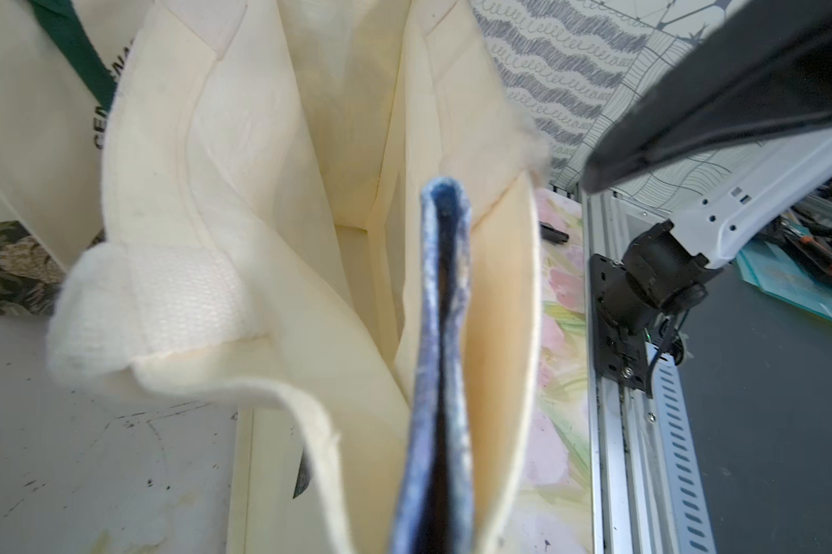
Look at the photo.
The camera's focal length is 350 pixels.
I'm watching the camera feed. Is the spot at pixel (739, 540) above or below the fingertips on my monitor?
below

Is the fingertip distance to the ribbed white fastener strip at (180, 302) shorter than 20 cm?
yes

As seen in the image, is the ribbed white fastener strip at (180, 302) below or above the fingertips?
above

